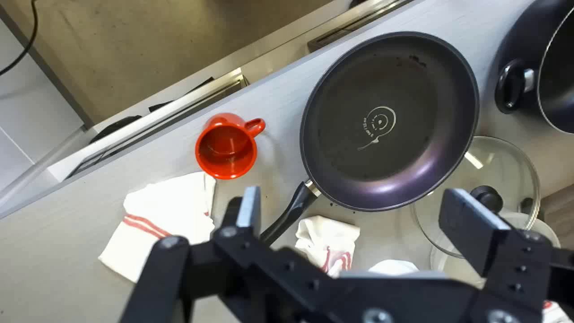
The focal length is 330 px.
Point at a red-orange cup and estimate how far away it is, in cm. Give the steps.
Pixel: (226, 150)
Opposite edges: (218, 179), (235, 114)
Apparent size = sqrt((235 - 218)**2 + (179 - 114)**2) = 67 px
Physical size ~ 10.9 cm
Depth = focal length * physical size / apparent size = 330 * 10.9 / 67 = 53.7 cm
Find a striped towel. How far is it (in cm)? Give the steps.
Pixel: (165, 202)
Opposite edges: (98, 257), (214, 190)
Apparent size = sqrt((214 - 98)**2 + (257 - 190)**2) = 134 px
Physical size ~ 25.1 cm
Depth = focal length * physical size / apparent size = 330 * 25.1 / 134 = 61.8 cm
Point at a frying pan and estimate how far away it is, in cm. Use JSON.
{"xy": [380, 89], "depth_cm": 58.3}
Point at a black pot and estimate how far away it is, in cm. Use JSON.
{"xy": [524, 40], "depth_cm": 52.9}
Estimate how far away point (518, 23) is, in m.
0.557
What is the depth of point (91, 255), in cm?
63.1
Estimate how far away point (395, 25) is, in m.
0.552
